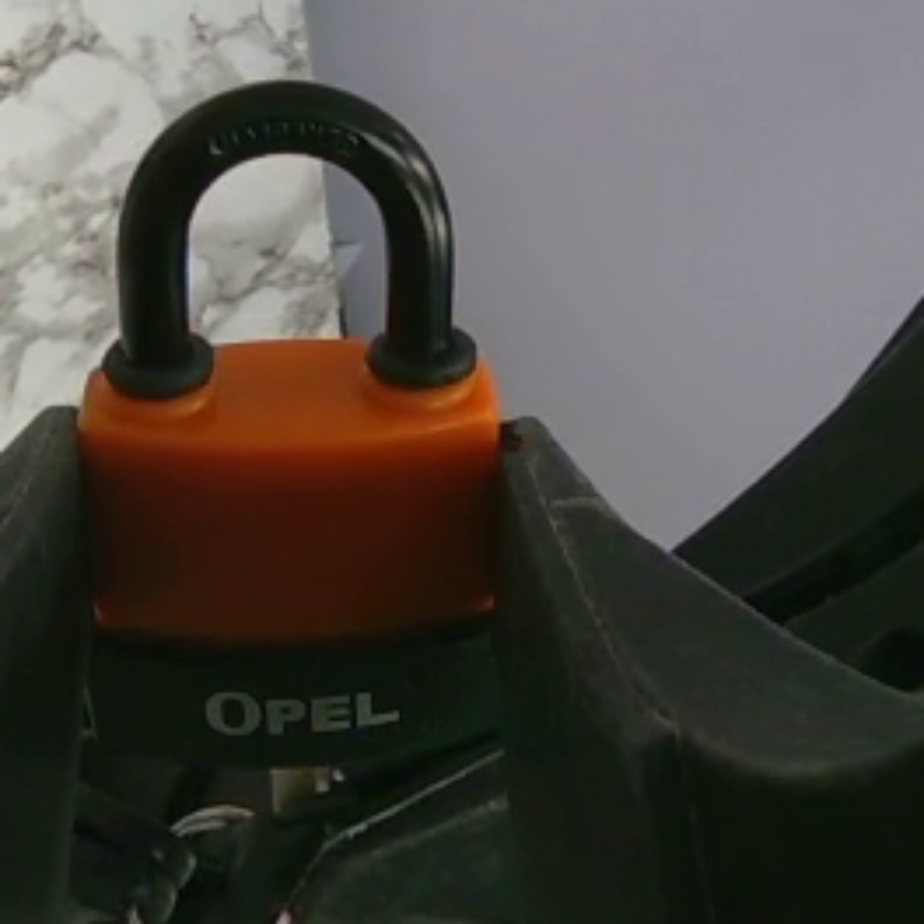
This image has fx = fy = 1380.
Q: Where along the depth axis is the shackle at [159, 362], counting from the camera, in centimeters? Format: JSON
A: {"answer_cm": 13.6}
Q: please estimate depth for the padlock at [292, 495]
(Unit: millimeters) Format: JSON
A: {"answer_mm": 133}
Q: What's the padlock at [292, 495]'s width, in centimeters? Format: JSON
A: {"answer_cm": 4.1}
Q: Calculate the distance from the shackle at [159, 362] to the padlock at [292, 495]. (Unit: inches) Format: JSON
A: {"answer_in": 0.7}
